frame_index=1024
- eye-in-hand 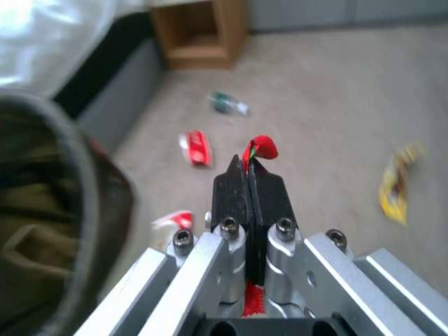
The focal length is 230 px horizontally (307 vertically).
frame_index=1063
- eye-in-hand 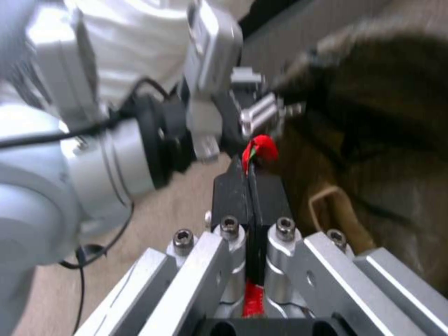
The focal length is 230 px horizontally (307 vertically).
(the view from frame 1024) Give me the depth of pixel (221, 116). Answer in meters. 1.046
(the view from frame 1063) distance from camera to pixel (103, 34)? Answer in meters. 0.541
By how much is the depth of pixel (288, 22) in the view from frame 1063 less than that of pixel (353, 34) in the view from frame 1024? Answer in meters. 0.392
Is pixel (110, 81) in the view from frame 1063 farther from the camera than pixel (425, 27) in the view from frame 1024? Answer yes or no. no
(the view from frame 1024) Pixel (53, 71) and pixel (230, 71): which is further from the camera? pixel (230, 71)
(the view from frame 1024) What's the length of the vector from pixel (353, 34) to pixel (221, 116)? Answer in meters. 0.763
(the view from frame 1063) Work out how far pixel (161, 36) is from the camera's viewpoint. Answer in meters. 0.579
